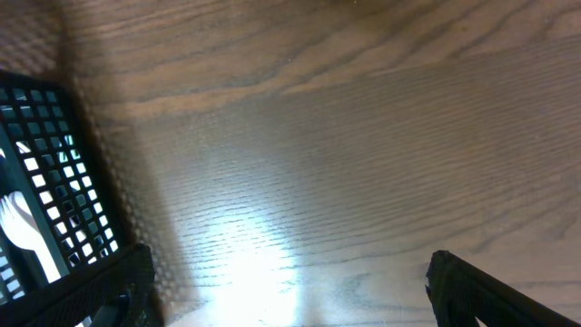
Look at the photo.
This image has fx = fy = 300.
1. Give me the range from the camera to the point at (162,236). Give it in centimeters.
28.2
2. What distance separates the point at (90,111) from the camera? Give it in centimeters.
26.1
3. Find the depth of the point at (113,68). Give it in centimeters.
25.3
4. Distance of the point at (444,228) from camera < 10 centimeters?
Nope
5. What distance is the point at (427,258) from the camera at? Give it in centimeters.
27.9
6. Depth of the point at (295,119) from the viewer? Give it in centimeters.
25.8
